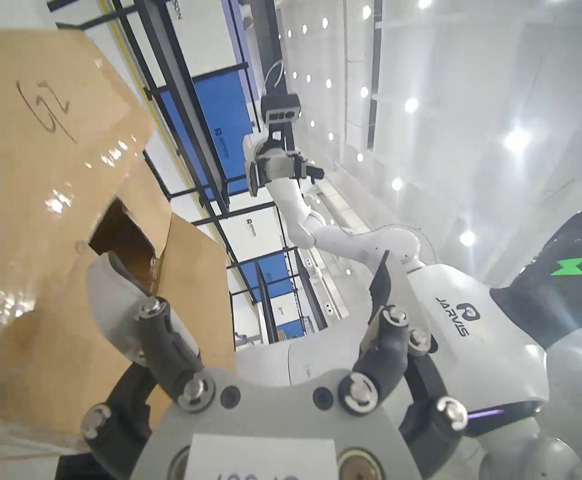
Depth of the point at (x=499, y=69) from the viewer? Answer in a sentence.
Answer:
Its depth is about 3.09 metres.
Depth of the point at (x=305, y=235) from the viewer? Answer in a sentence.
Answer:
Its depth is about 0.65 metres.
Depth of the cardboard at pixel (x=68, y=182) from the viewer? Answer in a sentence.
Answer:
Its depth is about 0.13 metres.
